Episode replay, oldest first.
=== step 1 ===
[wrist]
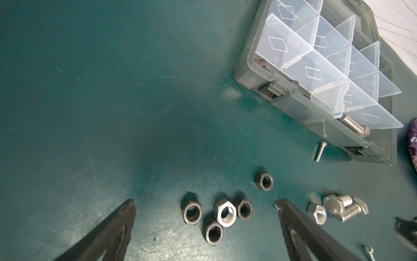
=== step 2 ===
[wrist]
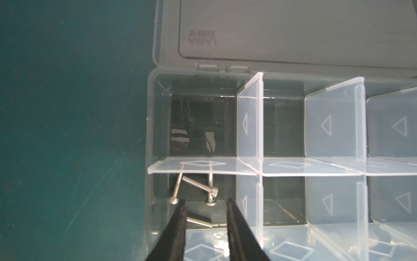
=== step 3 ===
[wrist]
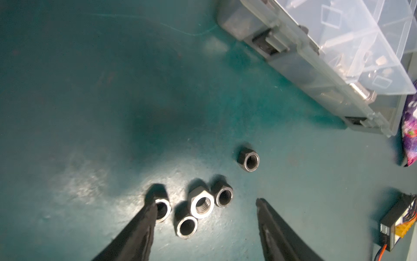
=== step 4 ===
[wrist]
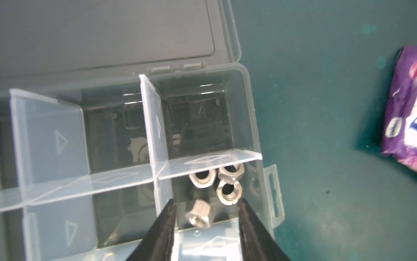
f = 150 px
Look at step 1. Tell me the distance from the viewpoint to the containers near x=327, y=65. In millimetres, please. I'd estimate 203 mm.
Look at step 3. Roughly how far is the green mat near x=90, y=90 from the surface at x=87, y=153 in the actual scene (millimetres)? About 43 mm.
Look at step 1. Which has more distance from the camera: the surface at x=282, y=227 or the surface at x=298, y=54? Probably the surface at x=298, y=54.
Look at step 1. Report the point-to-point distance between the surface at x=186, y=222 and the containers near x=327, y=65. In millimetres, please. Roughly 260 mm in a straight line.
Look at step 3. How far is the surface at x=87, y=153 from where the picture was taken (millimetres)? The surface at x=87, y=153 sits about 109 mm away.
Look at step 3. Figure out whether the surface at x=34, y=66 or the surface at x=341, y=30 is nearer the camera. The surface at x=34, y=66 is nearer.
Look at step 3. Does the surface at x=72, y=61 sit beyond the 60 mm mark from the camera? Yes
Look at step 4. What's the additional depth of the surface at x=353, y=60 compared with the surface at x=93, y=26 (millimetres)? 30 mm.
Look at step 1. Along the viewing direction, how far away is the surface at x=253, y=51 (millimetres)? 172 mm from the camera.
